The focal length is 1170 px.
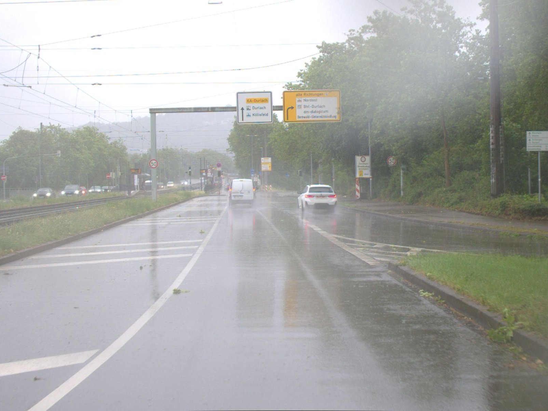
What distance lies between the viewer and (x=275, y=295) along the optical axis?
7416cm

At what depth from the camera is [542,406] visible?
8.07 metres

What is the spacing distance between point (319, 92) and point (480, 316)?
6136cm

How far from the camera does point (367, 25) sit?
7324 cm

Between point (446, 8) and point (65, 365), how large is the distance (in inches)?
2107

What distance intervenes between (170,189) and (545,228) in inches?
1598

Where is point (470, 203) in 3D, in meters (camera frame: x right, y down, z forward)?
(9.35, -0.09, 55.93)

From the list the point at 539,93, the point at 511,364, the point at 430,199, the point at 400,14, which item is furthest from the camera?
the point at 400,14

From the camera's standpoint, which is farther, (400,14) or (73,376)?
(400,14)

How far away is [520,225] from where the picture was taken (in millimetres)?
38040

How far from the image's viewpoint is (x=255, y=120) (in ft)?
242

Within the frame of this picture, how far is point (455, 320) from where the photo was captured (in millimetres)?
13060

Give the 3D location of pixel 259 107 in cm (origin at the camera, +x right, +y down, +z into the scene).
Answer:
(-90, -611, 7385)

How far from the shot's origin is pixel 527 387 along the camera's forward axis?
8805 millimetres

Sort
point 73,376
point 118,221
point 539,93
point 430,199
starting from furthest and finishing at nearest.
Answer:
point 430,199 → point 539,93 → point 118,221 → point 73,376

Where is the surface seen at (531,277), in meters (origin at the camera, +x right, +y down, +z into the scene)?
(3.77, 1.06, 17.21)

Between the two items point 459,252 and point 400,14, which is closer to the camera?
point 459,252

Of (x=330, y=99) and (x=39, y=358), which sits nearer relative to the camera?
(x=39, y=358)

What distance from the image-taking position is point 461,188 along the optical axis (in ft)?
199

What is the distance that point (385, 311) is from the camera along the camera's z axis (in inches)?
2898

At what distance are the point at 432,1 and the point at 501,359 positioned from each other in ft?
178

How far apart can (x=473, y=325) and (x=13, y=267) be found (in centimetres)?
1076

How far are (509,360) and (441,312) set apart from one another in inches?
141
